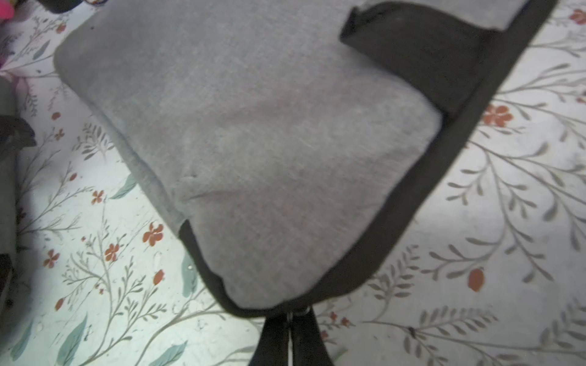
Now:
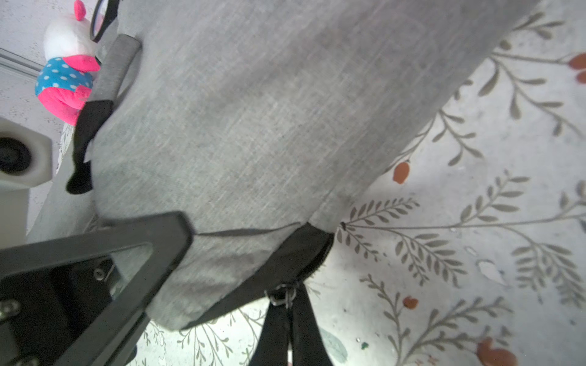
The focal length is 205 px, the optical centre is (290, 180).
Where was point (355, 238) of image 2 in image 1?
[427, 349]
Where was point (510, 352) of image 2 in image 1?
out of view
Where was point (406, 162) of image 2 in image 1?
[481, 269]
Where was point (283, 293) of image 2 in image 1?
on the gripper
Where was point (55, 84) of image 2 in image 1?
out of view
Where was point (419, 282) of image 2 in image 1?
out of view
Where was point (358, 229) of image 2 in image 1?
[430, 338]
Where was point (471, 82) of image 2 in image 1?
[534, 206]
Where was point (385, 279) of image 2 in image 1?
out of view
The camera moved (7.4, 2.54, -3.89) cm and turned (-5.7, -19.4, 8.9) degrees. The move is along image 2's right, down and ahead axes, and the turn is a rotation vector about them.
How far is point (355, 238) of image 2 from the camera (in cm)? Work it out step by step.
Same point in image 1: (427, 349)
Lens distortion: small, but non-square pixels can throw off triangulation
Depth ≈ 11.9 cm
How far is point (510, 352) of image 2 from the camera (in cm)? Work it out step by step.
Same point in image 1: out of view, so can't triangulate
Depth ≈ 8.1 cm
